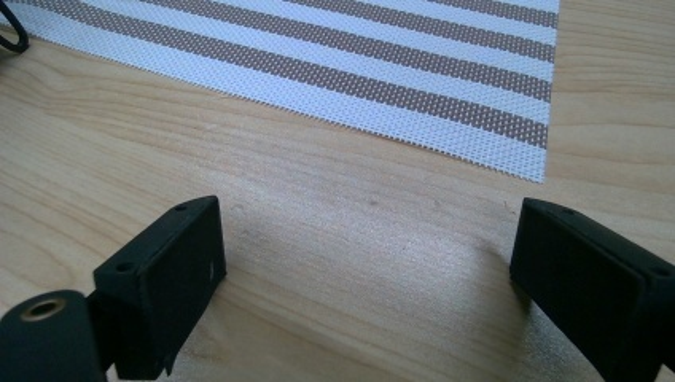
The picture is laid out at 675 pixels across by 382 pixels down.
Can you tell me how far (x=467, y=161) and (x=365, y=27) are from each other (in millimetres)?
77

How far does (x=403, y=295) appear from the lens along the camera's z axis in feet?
0.324

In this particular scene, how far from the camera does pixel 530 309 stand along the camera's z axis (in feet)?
0.318

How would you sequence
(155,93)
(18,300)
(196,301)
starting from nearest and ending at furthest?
(196,301) < (18,300) < (155,93)

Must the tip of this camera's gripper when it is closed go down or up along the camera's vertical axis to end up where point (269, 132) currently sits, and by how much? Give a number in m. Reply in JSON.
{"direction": "up", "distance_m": 0.028}

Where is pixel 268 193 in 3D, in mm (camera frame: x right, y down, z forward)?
(-23, 1, 114)

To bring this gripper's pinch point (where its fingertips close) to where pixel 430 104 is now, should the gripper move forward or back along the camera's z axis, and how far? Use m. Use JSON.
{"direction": "forward", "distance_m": 0.019}

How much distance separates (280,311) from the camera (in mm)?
97

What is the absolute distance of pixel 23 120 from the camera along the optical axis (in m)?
0.129

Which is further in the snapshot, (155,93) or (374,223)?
(155,93)

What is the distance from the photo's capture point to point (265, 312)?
0.317 ft

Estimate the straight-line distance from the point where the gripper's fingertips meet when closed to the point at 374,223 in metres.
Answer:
0.006

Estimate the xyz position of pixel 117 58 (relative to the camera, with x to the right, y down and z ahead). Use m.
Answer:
(-0.092, -0.056, 0.144)

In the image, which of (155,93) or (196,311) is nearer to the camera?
(196,311)

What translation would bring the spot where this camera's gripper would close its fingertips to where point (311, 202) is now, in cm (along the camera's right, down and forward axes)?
(-1.7, -0.3, 0.0)

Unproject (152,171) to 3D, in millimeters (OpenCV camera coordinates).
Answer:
(-63, -7, 118)

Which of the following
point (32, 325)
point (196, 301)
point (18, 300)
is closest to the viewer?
point (32, 325)

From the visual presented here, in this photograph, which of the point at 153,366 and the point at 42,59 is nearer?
the point at 153,366

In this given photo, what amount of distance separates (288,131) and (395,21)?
7.5 cm

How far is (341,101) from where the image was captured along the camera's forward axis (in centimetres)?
13.2

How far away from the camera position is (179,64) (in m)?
0.142

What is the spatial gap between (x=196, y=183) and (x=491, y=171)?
100 millimetres

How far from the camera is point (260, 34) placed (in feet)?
0.493

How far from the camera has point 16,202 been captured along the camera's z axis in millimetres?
113

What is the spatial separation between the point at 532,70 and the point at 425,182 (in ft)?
0.236

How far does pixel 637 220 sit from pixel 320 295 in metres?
0.103

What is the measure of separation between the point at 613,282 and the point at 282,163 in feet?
0.306
